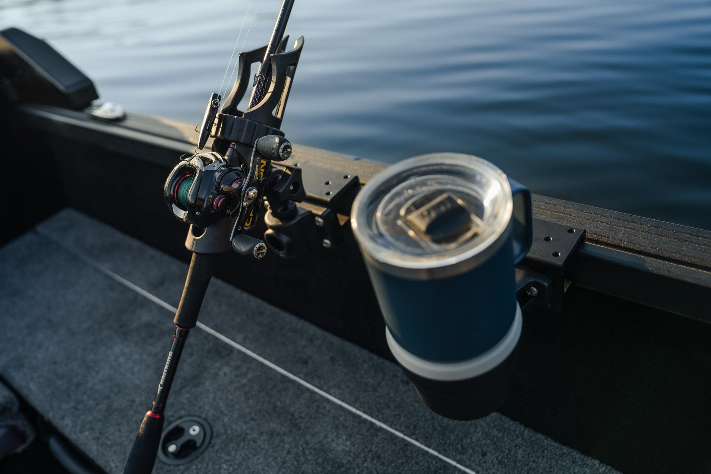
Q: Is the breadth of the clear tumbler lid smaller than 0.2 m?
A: Yes.
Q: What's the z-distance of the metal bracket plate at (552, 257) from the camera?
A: 0.491 m.
